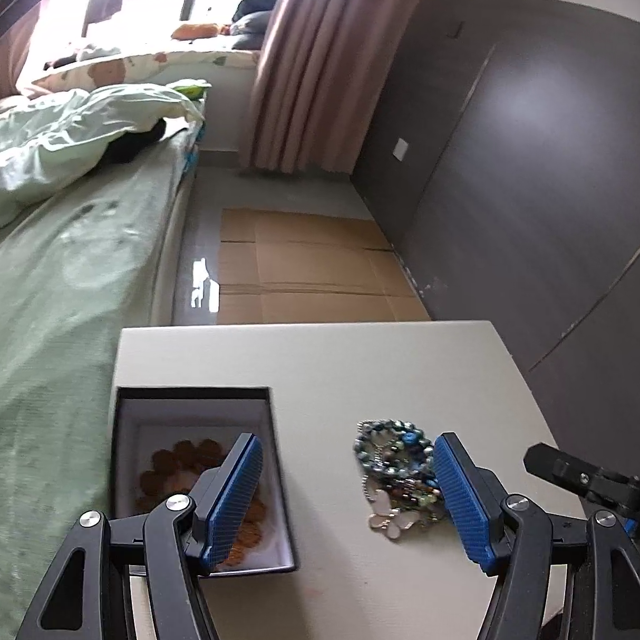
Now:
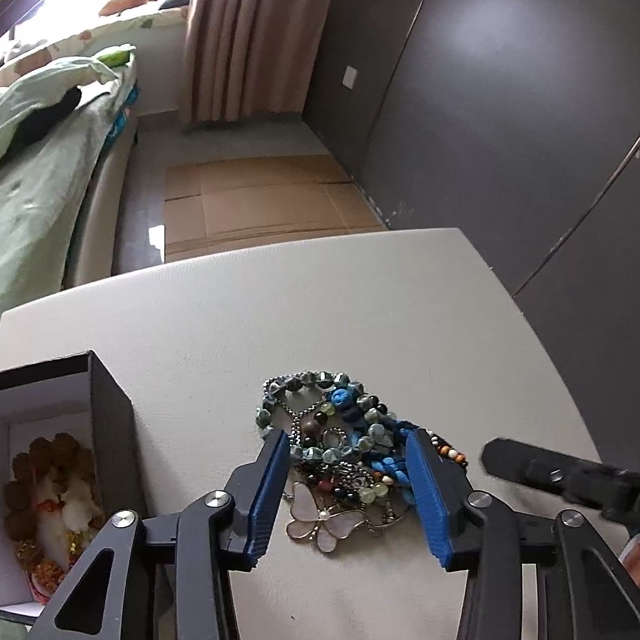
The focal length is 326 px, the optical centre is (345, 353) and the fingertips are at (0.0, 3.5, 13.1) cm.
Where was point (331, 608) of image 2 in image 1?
[391, 577]
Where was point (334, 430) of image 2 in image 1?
[402, 459]
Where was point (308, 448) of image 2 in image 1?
[389, 468]
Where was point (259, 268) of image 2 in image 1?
[336, 338]
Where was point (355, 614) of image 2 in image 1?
[405, 583]
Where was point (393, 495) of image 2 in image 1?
[437, 504]
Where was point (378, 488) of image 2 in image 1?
[430, 497]
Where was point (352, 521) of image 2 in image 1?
[412, 518]
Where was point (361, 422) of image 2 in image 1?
[420, 455]
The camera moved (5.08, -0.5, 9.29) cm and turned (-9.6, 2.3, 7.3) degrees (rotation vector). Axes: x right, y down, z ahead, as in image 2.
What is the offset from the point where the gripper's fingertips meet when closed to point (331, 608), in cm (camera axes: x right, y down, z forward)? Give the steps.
In image 1: (391, 577)
Lens distortion: large, but it mostly cancels out here
Corrected for the turn = (391, 577) rotated by (9.6, -2.3, -7.3) degrees = (396, 497)
Shift in y = 497 - 608 = -111 px
Pixels from centre = 497 - 353 = 144 px
Depth = (focal length * move down - pixels from centre * move ahead) / shift = (326 * (-0.5) - 144 * 9.29) / (-111) = (-163 - 1337.76) / (-111) = -1500.76 / (-111) = 13.5 cm
Right of the camera: about -0.7 cm
Down from the camera: about 13.7 cm
Offset = (right, down, depth) - fingertips = (-0.7, 13.7, 13.5) - (0.0, 3.5, 13.1) = (-0.7, 10.2, 0.4) cm
Between the fingers? no
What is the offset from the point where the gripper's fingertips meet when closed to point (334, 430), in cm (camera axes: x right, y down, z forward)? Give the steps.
In image 1: (402, 459)
Lens distortion: too large to triangulate
Estimated depth: about 17.6 cm
Right of the camera = (x - centre x) * depth / focal length = (334 - 345) * 17.6 / 326 = -0.6 cm
Down from the camera = (y - centre y) * depth / focal length = (430 - 353) * 17.6 / 326 = 4.2 cm
Offset = (right, down, depth) - fingertips = (-0.6, 4.2, 17.6) - (0.0, 3.5, 13.1) = (-0.6, 0.7, 4.5) cm
Between the fingers? no
